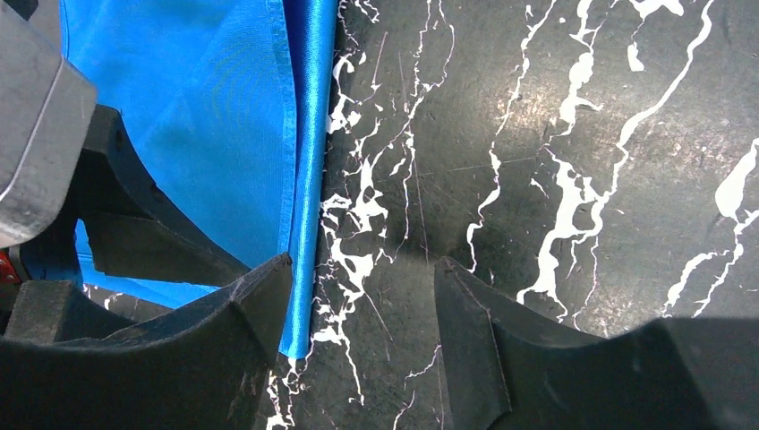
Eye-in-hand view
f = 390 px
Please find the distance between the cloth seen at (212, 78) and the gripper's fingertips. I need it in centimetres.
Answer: 16.3
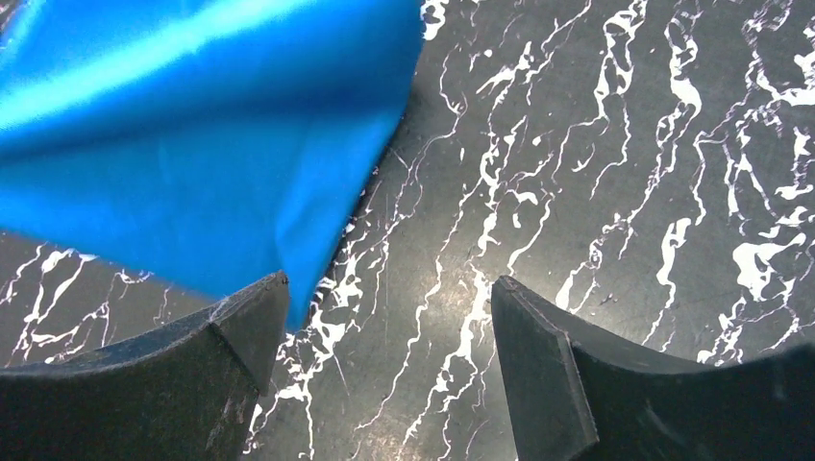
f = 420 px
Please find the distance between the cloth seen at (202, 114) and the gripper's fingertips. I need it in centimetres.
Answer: 14.0
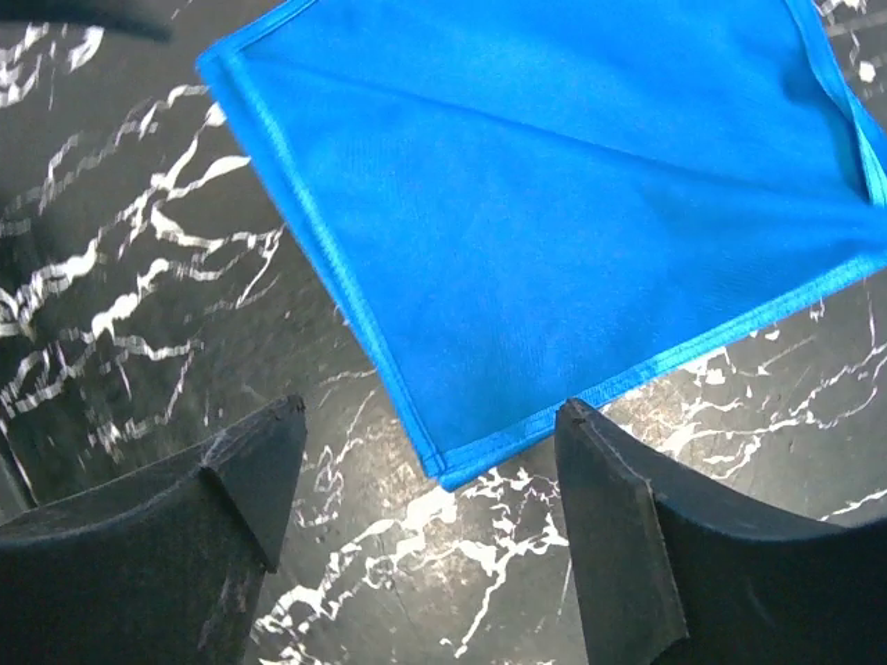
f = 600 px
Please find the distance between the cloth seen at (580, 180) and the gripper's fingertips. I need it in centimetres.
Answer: 16.4
